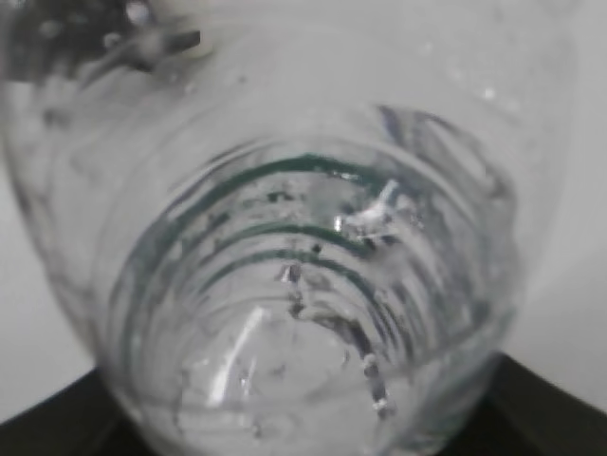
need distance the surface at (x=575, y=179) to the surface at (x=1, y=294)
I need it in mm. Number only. 361
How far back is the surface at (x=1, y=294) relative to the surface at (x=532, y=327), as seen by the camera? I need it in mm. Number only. 63
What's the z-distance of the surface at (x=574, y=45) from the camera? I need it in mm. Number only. 366
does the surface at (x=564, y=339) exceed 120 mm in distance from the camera Yes
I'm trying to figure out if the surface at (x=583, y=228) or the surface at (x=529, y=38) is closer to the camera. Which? surface at (x=583, y=228)
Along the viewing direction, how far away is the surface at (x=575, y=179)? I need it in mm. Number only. 282
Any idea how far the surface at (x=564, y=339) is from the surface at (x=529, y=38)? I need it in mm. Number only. 263
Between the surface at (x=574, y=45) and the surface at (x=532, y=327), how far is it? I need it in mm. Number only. 250
